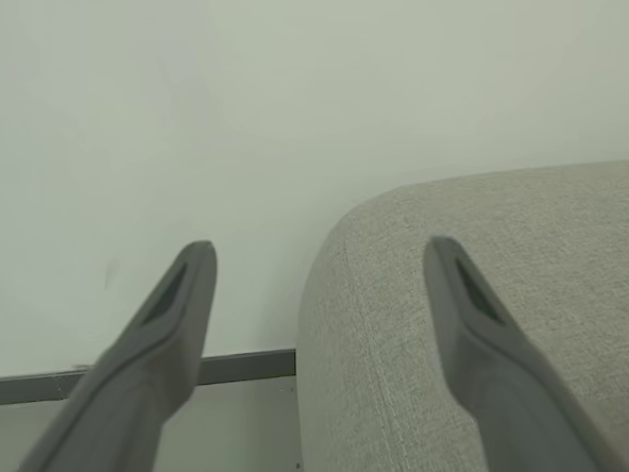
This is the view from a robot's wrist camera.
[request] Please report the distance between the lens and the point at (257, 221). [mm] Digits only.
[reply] 541
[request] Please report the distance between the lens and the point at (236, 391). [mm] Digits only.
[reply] 671
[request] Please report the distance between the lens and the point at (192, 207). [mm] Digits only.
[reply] 524
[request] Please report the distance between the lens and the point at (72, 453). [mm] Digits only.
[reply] 65
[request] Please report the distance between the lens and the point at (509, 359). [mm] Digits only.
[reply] 78
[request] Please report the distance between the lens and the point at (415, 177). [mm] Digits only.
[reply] 527
